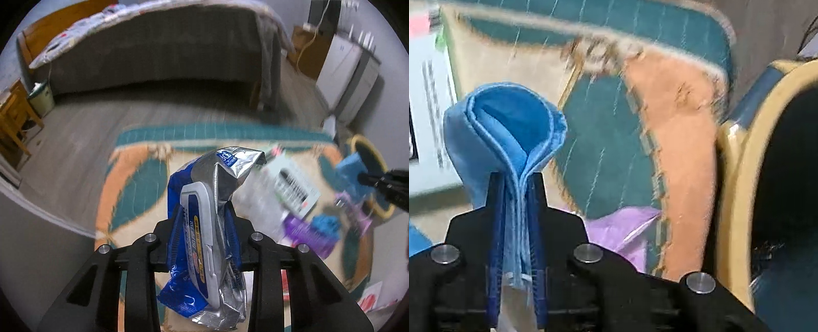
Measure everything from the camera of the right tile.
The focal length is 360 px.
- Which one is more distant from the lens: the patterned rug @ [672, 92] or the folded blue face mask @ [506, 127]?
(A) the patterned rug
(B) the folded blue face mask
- A
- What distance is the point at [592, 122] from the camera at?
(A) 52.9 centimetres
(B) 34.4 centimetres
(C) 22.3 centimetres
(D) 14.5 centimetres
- C
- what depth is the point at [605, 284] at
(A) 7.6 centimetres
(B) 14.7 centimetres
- A
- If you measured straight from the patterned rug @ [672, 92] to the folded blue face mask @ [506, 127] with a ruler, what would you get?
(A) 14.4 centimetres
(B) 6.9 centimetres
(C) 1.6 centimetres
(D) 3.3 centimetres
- A
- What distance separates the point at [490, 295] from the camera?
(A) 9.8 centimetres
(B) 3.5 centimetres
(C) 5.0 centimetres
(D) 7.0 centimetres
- D
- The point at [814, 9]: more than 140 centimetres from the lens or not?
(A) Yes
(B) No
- B
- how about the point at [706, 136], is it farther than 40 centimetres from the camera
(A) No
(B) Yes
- A
